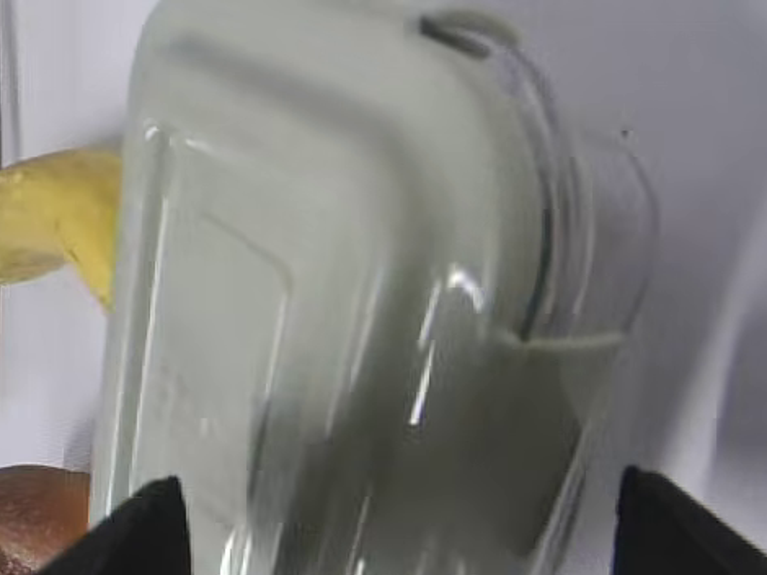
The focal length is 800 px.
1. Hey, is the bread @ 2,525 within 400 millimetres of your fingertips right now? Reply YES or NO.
YES
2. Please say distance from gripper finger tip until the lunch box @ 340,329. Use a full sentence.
The lunch box @ 340,329 is located 3.3 centimetres from the end effector's fingertips.
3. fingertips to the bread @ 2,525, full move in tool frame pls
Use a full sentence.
Measured from the fingertips in the gripper's frame, the bread @ 2,525 lies 13.1 centimetres to the left, 8.9 centimetres down and 12.8 centimetres forward.
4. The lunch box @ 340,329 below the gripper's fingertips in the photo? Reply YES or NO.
NO.
